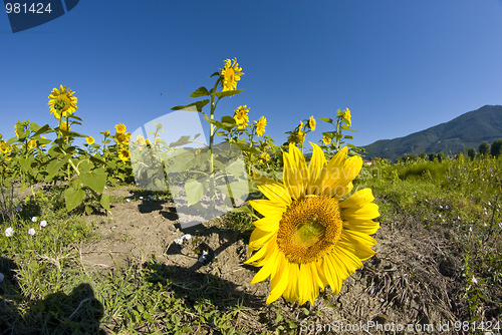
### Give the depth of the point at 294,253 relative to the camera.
About 32.6 centimeters.

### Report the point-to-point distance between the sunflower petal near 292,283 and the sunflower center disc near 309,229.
roughly 7.3 centimeters

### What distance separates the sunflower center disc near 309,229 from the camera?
I'd estimate 32.4 centimeters.

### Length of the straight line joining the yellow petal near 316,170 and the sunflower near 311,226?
approx 7.3 centimeters

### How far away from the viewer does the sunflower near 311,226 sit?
The camera is 32.6 centimeters from the sunflower near 311,226.

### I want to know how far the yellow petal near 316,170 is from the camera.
It's 31.0 centimeters away.

